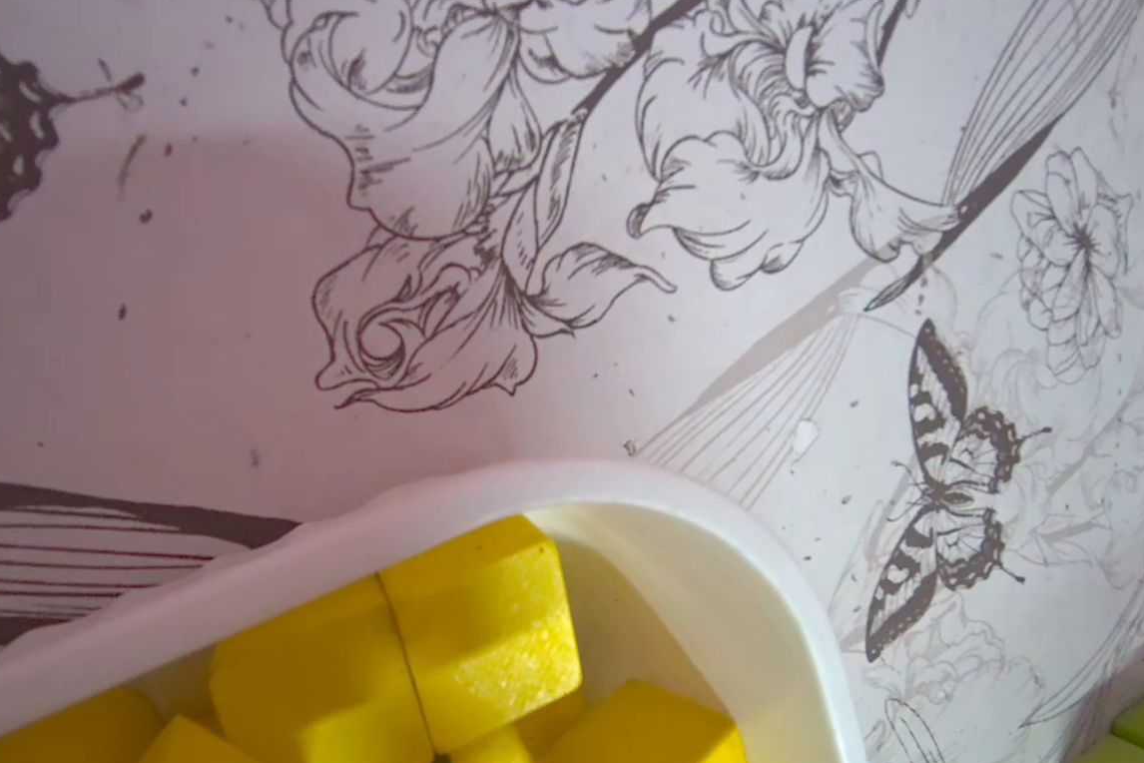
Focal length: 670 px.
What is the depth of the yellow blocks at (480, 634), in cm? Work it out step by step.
True size: about 2.9 cm
Edge pixels: (406, 659), (569, 605)
Size in pixels = sqrt((569 - 406)^2 + (659 - 605)^2) = 172 px
Depth = focal length * true size / size in pixels = 670 * 2.9 / 172 = 11.3 cm
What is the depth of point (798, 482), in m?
0.18
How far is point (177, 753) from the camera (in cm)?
9.2
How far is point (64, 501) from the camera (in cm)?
12.1
